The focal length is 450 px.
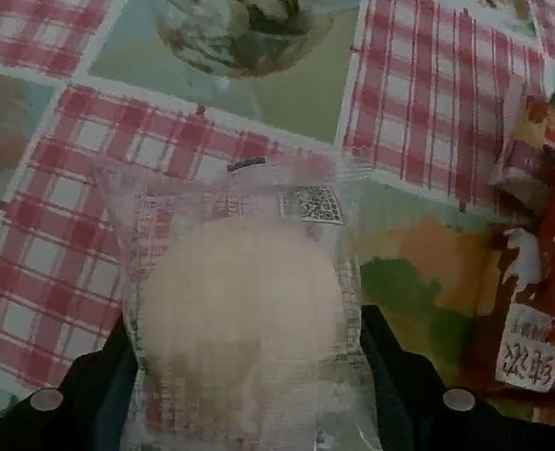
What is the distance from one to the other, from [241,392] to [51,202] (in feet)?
0.36

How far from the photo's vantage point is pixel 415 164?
188 mm

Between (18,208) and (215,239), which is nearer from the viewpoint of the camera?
(215,239)

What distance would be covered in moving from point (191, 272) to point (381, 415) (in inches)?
2.05

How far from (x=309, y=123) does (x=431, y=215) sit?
6.5 centimetres

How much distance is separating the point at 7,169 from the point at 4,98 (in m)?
0.04

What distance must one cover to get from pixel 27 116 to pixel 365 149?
146mm

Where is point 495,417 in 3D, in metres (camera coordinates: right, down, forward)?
(0.042, 0.037, 0.072)

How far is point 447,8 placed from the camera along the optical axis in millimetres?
224

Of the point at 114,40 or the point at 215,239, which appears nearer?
the point at 215,239

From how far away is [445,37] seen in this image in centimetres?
21.7

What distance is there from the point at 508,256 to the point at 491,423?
0.361 ft

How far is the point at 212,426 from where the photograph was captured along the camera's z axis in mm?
89

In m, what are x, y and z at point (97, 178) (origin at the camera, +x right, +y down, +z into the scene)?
(-0.068, -0.018, 0.158)

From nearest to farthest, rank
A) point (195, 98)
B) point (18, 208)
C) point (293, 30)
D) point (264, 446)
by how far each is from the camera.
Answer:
point (264, 446) < point (18, 208) < point (195, 98) < point (293, 30)

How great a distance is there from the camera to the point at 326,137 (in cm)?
18.3

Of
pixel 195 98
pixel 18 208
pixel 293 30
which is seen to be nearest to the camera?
pixel 18 208

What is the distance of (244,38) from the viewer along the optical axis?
19.1cm

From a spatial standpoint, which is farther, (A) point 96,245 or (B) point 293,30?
(B) point 293,30

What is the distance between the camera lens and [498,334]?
15.1 cm

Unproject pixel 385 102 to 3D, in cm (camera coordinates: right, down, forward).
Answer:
(5.1, -5.6, 19.5)

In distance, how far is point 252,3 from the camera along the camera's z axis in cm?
19.9

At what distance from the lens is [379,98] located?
195mm
